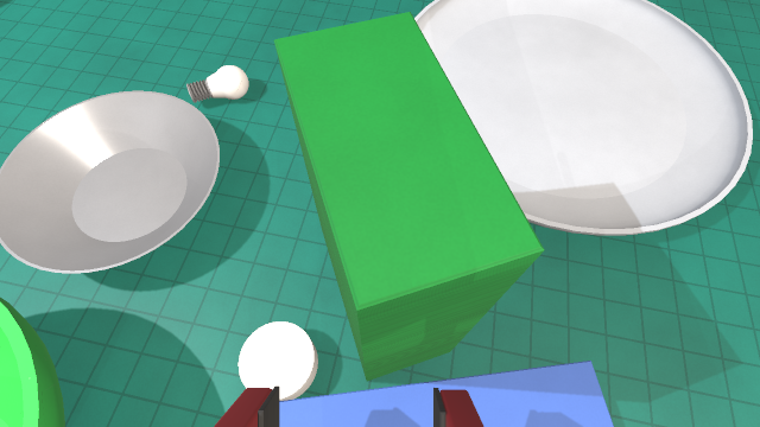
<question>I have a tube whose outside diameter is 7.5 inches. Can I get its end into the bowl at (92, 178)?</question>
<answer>No</answer>
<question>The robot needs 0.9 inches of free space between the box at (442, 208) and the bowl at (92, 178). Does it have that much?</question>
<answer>Yes</answer>
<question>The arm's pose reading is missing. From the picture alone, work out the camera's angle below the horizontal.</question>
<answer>Around 62°</answer>
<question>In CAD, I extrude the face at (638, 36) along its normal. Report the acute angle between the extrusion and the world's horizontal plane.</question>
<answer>Around 77°</answer>
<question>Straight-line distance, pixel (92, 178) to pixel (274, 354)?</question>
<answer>Around 5.7 inches</answer>
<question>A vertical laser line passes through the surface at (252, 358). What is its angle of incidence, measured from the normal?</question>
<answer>Around 0°</answer>
